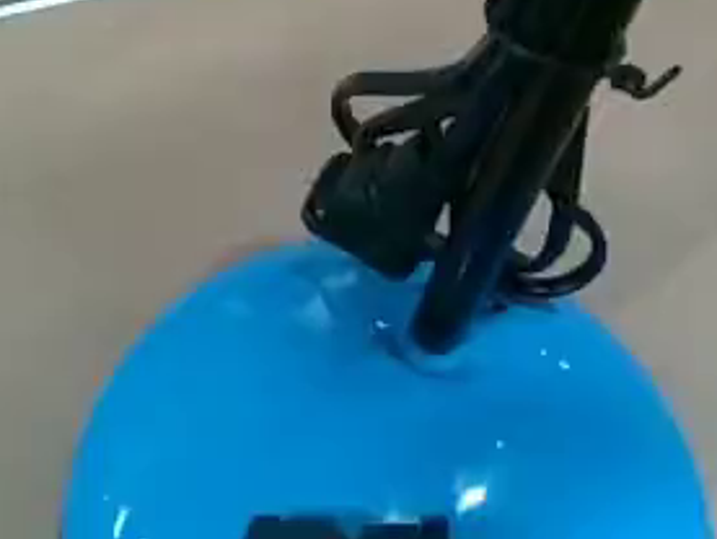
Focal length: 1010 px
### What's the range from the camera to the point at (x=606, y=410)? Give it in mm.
232 mm

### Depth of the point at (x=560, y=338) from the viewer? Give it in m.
0.239 m

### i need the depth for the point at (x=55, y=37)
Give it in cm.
27.6 cm

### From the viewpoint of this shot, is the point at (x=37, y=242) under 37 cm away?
Yes

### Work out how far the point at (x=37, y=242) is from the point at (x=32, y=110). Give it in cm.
4.0 cm

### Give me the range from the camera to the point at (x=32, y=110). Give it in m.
0.263 m

